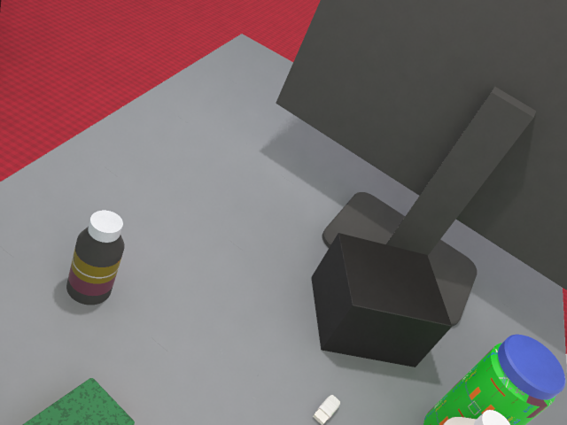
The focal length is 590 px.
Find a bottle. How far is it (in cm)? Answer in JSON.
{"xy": [96, 258], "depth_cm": 55.8}
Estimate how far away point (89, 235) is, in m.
0.555
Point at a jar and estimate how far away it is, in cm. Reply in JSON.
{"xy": [505, 384], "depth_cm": 54.5}
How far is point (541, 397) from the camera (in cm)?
53.7
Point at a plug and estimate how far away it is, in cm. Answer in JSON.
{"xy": [327, 409], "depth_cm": 60.5}
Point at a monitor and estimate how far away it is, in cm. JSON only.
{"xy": [446, 124], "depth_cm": 74.4}
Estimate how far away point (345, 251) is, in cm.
68.4
